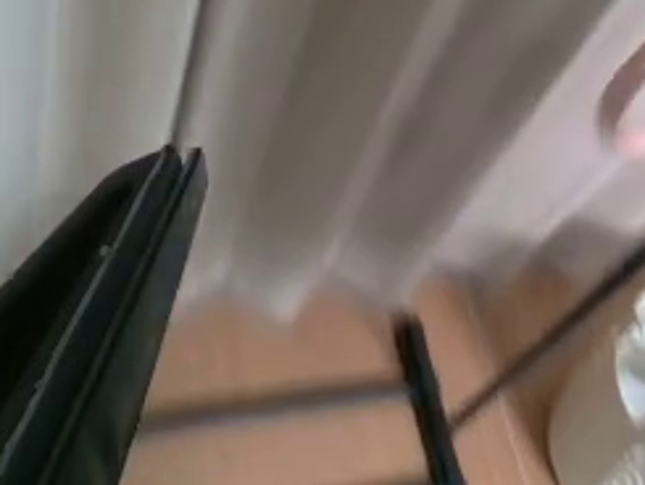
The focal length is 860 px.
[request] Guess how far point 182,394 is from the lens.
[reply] 4.3 ft
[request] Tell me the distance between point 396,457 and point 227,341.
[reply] 1.0 ft
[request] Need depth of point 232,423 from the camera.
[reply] 4.3 ft
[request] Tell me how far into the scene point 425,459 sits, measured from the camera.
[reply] 4.4 ft
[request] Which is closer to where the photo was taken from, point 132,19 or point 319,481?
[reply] Point 132,19
